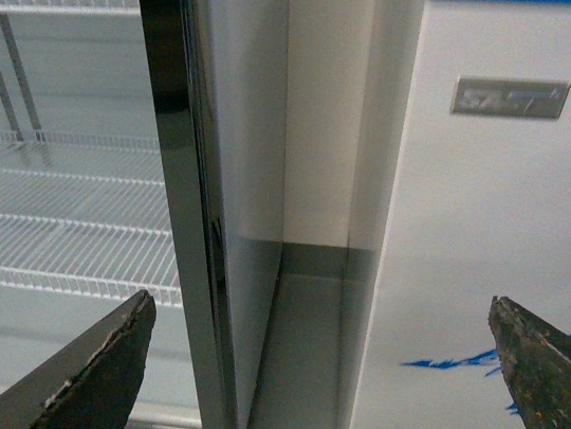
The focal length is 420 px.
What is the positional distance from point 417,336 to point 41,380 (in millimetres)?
372

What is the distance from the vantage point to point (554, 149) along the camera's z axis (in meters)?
0.274

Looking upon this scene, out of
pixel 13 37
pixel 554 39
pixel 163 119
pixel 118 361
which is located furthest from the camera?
pixel 13 37

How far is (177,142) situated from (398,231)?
18.3 cm

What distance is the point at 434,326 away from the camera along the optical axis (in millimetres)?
382

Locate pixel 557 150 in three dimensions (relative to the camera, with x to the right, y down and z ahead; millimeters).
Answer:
(178, -41, 274)

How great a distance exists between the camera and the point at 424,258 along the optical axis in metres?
0.340

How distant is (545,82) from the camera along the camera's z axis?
9.92 inches

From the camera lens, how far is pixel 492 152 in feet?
0.919

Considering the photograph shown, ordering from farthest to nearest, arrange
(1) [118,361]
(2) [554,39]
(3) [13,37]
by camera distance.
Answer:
(3) [13,37] > (2) [554,39] > (1) [118,361]

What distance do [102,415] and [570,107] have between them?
295 mm

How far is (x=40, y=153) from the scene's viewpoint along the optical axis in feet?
2.480

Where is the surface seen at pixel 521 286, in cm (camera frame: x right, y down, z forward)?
(19.3, 5.9, 34.3)

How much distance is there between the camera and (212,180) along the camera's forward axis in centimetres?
35.2

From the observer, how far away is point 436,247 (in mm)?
330

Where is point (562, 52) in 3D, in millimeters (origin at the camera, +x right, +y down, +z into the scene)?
(159, -93, 242)

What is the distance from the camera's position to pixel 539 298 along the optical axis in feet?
1.139

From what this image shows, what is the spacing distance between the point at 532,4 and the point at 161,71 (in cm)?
22.9

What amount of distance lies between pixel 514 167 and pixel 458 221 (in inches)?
2.12

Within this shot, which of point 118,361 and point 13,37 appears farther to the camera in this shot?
point 13,37

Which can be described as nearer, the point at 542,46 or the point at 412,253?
the point at 542,46

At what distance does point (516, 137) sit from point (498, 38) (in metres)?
0.065

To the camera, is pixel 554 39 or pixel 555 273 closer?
pixel 554 39
